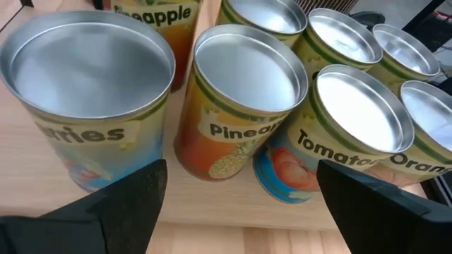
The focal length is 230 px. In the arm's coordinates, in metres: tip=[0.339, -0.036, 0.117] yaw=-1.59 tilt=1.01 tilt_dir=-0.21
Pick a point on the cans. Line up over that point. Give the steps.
Cans: at (240, 99)
Spot straight below the gripper: (207, 212)
Gap right in the picture ≈ -0.008 m (measured parallel to the ground, though from here the point appears right of the landing spot)
Gap up in the picture ≈ 0.028 m
Picture right, in the arm's axes = (cos(yaw), sin(yaw)) = (cos(-1.59), sin(-1.59)) = (-0.019, -1.000)
Picture up, in the arm's axes = (-sin(yaw), cos(yaw)) = (1.000, -0.019)
Move = gap right × picture right + gap up × picture up = -0.008 × (-0.019, -1.000) + 0.028 × (1.000, -0.019) = (0.028, 0.007) m
Target = tip + move = (0.339, -0.036) + (0.028, 0.007) = (0.367, -0.029) m
Length of the move = √(0.028² + 0.007²) = 0.029 m
Lined up already (within 0.02 m)? 0.029 ≥ 0.02, so no
